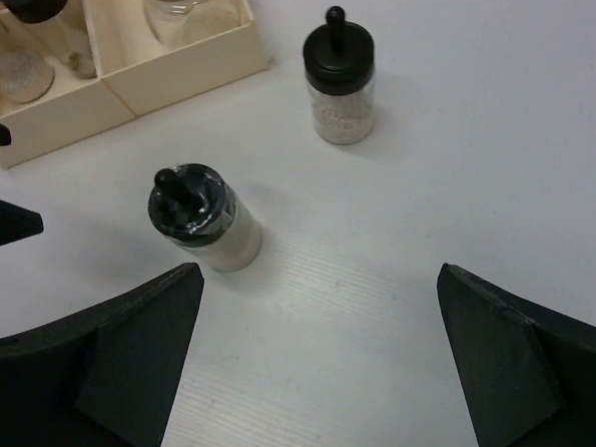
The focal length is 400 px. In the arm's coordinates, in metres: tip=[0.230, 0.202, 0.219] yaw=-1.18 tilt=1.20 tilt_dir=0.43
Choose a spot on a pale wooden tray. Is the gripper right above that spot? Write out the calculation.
Pale wooden tray: pixel (190, 78)
Going straight down, the gripper lands at: (346, 323)
Gap right in the image ≈ -0.162 m
Gap up in the image ≈ 0.259 m
Image right, in the arm's axes = (cos(yaw), sin(yaw)) = (cos(-1.18), sin(-1.18)) = (0.381, -0.925)
Image up, in the arm's axes = (-sin(yaw), cos(yaw)) = (0.925, 0.381)
Move = gap right × image right + gap up × image up = -0.162 × (0.381, -0.925) + 0.259 × (0.925, 0.381) = (0.178, 0.249) m
New position = tip + move = (0.230, 0.202) + (0.178, 0.249) = (0.408, 0.451) m
Distance to move = √(0.178² + 0.249²) = 0.306 m
Lined up (within 0.02 m)? 0.306 ≥ 0.02, so no
